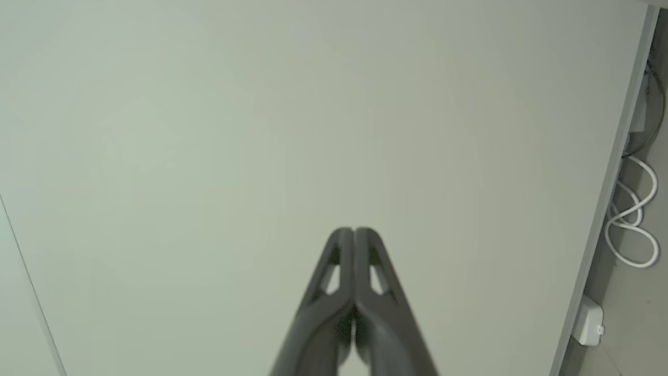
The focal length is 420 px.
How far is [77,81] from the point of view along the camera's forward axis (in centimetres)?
73.0

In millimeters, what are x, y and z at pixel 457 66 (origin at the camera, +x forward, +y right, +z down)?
(684, 200, -198)

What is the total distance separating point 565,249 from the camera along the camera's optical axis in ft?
2.60

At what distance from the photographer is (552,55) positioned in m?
0.67

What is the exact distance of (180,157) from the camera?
2.534 ft

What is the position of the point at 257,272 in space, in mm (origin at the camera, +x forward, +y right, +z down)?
(858, -159, 175)

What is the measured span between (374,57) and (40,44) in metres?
0.55

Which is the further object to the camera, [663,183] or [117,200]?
[117,200]

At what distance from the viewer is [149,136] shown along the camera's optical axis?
76.0 centimetres

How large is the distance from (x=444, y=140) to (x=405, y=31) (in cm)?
19.1

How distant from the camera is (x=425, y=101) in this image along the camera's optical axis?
0.71 metres

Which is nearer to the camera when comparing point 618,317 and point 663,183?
point 663,183

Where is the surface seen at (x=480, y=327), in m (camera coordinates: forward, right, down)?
(0.877, 0.321, 0.306)

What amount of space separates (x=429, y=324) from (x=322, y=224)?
1.096ft

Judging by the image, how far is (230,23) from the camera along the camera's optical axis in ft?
2.24

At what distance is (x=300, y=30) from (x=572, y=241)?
2.104 feet

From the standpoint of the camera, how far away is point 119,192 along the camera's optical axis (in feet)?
2.65

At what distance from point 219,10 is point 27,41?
32.7 cm

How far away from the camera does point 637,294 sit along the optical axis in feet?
2.41

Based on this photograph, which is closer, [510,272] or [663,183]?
[663,183]

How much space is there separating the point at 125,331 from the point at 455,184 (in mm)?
794
